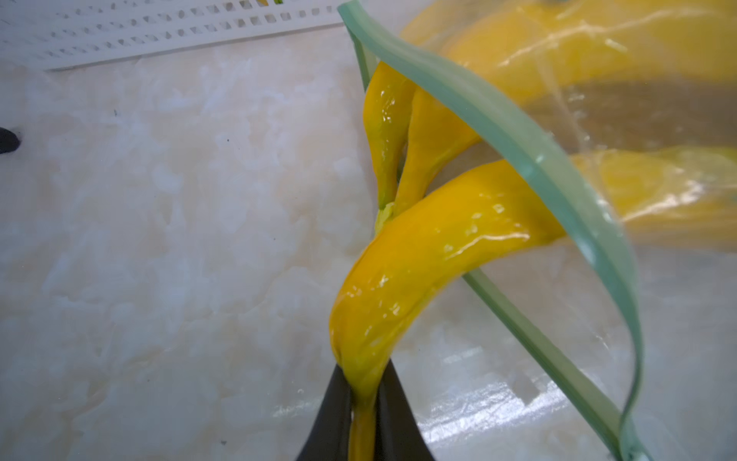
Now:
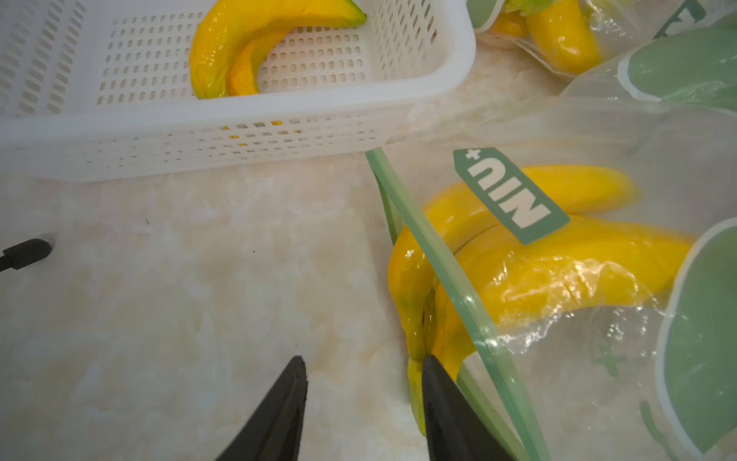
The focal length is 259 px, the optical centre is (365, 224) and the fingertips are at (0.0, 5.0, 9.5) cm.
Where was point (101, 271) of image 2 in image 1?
[69, 164]
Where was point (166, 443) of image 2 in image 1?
[136, 332]
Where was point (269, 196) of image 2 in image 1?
[246, 80]
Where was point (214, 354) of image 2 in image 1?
[185, 246]
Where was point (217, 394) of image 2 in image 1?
[188, 287]
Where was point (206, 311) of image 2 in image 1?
[177, 204]
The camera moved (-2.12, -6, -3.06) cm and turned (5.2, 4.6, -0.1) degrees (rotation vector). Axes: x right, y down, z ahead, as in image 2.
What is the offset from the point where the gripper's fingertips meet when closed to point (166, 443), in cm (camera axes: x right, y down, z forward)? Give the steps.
In image 1: (136, 332)
Lens distortion: small
Without the rotation = (136, 332) rotated by (-5.2, -4.6, 0.1) degrees = (84, 371)
Disparity in x = 84 - 166 = -82 px
Pixels from centre = 84 - 365 = -281 px
Depth = (focal length × move right - pixels from centre × move ahead) / disparity = (259 × (-2.12) - (-281) × (-3.06)) / (-82) = (-549.08 - 859.86) / (-82) = -1408.94 / (-82) = 17.2 cm
Right of the camera ≈ -13.2 cm
Down from the camera ≈ 13.7 cm
From the fingertips = (right, down, depth) - fingertips = (-13.2, 13.7, 17.2) - (0.0, 5.0, 9.5) = (-13.2, 8.7, 7.7) cm
Would closing now pinch that exact spot? no
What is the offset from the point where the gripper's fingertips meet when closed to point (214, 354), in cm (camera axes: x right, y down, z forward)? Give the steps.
In image 1: (185, 246)
Lens distortion: small, but non-square pixels can throw off triangulation
Depth ≈ 18.8 cm
Right of the camera ≈ -11.0 cm
Down from the camera ≈ 8.9 cm
From the fingertips = (right, down, depth) - fingertips = (-11.0, 8.9, 18.8) - (0.0, 5.0, 9.5) = (-11.0, 3.9, 9.3) cm
Would closing now pinch that exact spot? no
